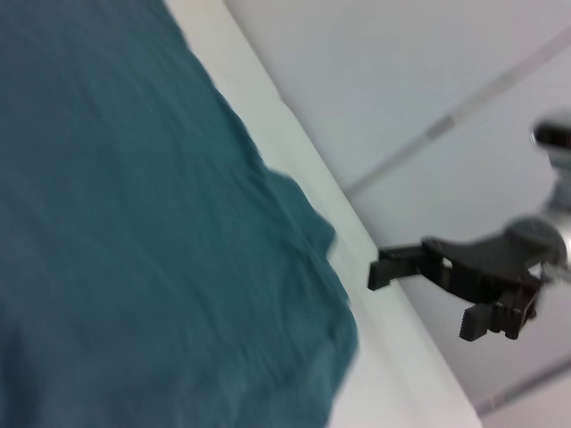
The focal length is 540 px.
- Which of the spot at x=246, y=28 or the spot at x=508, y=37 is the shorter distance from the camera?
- the spot at x=508, y=37
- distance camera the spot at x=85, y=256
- 0.316 m
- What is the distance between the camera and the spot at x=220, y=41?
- 0.803 m
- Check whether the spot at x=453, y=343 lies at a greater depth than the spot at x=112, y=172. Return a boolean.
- true
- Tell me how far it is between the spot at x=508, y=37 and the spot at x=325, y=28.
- 0.278 m
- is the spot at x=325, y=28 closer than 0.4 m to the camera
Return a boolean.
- false
